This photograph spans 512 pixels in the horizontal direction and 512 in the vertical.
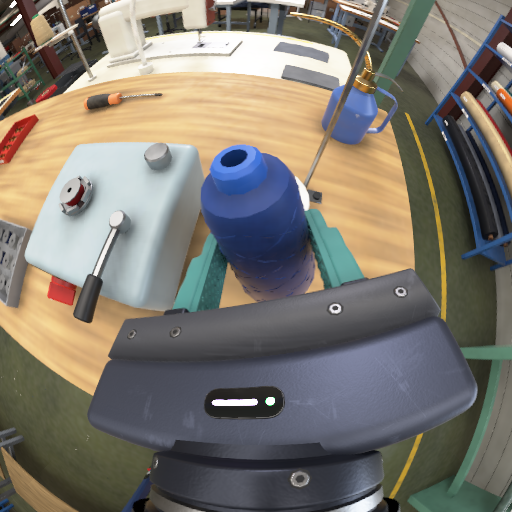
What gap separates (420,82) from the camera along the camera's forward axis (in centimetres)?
219.3

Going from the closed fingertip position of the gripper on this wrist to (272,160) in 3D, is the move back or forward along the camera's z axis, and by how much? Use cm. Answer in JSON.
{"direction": "back", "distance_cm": 5.6}

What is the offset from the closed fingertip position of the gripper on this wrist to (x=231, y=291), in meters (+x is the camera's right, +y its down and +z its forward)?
(-0.033, 0.055, 0.083)

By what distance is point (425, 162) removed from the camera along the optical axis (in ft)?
4.866

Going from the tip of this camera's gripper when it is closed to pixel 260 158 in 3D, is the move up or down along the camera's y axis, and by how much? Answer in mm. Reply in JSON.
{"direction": "up", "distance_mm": 23}

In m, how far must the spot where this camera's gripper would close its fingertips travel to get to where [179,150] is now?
0.119

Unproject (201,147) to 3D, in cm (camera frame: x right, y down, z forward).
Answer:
(-8.0, -15.9, 28.9)

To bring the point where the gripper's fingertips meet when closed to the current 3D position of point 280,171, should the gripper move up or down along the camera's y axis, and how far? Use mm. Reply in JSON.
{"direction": "up", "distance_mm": 21}

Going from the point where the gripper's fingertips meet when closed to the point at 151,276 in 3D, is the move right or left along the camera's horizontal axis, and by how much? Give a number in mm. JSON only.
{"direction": "left", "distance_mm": 87}

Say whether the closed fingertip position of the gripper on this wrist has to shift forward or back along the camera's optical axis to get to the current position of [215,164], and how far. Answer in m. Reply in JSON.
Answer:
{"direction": "back", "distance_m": 0.067}

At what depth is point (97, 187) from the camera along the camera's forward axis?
169 mm

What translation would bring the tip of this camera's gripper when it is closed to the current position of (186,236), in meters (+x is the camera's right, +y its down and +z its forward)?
(-0.079, -0.004, 0.070)

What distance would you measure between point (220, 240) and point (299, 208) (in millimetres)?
41

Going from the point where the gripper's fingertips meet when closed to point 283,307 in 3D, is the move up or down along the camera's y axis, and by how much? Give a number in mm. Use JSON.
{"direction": "down", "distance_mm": 32}

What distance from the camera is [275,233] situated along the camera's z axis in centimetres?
9.5

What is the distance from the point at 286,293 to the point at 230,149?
0.336ft

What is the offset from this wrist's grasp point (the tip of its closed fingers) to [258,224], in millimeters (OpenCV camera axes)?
(-5, 4, -63)

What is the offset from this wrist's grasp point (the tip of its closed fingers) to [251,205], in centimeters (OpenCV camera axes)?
(-0.8, -0.4, -6.6)

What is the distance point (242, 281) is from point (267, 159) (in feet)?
0.274

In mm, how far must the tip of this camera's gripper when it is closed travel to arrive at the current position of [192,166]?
102
